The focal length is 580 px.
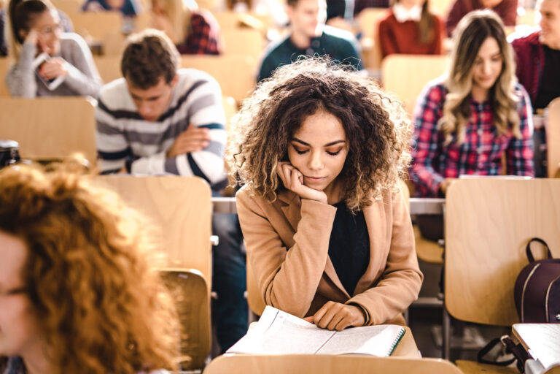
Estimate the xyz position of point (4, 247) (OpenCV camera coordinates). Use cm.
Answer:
(-38, 8, 81)

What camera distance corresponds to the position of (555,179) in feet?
5.95

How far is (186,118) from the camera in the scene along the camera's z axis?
241cm

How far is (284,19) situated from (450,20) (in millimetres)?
1906

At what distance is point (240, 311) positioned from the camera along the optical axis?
2184 mm

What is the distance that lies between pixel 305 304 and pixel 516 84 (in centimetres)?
158

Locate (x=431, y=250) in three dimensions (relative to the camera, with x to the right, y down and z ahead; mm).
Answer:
(584, 246, 2258)

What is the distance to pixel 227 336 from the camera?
2.17 metres

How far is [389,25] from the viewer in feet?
13.3

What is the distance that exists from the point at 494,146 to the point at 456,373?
5.45 feet

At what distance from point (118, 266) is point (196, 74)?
170 cm

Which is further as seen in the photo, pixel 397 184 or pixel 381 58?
pixel 381 58

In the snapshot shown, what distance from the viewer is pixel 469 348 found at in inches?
78.5

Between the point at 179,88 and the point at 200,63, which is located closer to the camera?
the point at 179,88

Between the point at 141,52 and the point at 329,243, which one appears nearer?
the point at 329,243

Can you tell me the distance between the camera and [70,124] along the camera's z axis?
8.54ft

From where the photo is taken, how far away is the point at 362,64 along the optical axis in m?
3.81

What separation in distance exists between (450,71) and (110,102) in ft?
4.69

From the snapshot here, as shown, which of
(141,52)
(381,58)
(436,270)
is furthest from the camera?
(381,58)

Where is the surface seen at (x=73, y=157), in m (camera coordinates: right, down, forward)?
(-0.35, -0.05, 0.98)

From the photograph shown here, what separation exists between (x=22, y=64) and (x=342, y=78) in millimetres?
2054

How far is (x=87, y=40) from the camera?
436cm

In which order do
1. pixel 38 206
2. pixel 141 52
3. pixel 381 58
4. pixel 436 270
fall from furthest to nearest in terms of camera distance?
pixel 381 58
pixel 436 270
pixel 141 52
pixel 38 206
